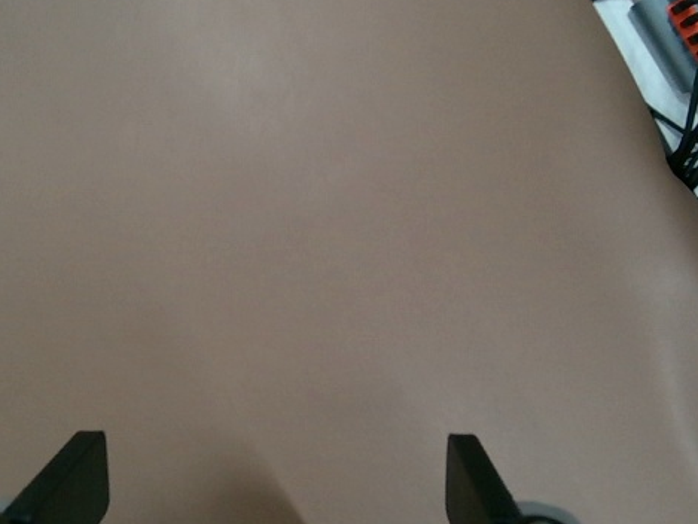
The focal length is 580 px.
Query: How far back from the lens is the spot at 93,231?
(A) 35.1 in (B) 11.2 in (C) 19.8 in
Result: (C)
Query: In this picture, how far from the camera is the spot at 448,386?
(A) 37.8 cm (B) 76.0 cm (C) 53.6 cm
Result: (C)
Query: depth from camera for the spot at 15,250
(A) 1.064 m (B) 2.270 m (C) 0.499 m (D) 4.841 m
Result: (C)
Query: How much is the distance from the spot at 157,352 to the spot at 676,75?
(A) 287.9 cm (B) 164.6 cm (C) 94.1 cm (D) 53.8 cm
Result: (D)
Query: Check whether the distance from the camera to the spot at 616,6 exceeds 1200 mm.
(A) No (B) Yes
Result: (A)
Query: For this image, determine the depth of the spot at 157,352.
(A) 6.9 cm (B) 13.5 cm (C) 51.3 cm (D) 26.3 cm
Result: (C)
